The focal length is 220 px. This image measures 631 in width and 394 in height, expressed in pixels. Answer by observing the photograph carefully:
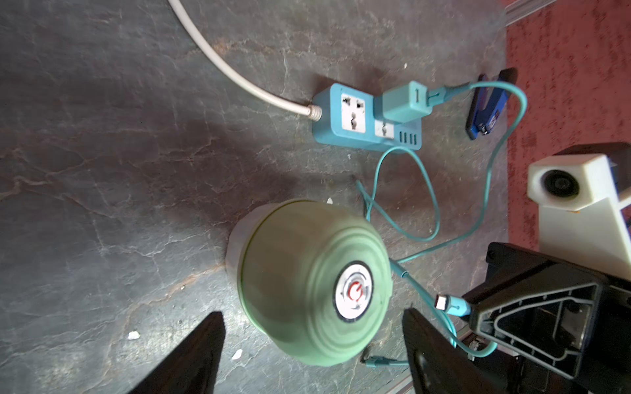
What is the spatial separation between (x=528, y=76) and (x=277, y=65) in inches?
29.71

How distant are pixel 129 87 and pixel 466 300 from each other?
0.26 metres

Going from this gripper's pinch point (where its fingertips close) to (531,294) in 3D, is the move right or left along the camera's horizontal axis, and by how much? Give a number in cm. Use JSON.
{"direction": "right", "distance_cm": 13.9}

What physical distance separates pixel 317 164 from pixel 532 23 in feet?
2.61

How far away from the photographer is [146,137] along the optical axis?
0.519ft

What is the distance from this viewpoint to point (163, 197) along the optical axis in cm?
16.3

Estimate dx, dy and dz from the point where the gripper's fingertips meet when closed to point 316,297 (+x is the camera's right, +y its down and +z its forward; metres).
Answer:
(0.002, -0.007, 0.006)

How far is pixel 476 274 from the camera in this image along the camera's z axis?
470 millimetres

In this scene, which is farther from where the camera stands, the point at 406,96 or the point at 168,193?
the point at 406,96

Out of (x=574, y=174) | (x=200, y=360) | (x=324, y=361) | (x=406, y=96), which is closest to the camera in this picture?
(x=200, y=360)

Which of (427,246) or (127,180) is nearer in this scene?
(127,180)

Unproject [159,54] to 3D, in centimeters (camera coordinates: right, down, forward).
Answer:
(-11.3, -9.7, 16.3)

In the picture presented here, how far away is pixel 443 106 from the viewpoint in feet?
1.31

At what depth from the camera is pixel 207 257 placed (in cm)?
17.9

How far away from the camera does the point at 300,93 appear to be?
0.23 metres

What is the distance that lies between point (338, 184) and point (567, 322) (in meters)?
0.20

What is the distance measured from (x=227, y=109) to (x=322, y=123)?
89 millimetres

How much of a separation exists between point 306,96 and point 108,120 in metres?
0.16

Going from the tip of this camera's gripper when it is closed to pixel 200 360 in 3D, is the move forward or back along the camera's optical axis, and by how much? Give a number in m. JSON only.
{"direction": "back", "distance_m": 0.019}

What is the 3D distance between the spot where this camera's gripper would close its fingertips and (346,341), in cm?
3.0

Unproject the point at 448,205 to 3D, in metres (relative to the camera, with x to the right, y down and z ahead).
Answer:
(0.248, 0.017, 0.406)

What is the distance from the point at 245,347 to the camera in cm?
19.5

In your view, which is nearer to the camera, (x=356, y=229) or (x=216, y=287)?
(x=356, y=229)

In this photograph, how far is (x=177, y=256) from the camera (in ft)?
0.55

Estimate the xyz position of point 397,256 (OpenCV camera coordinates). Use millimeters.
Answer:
(122, 83, 320)

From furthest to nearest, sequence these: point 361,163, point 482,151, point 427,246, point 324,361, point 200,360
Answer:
point 482,151
point 427,246
point 361,163
point 324,361
point 200,360

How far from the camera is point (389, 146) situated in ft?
0.91
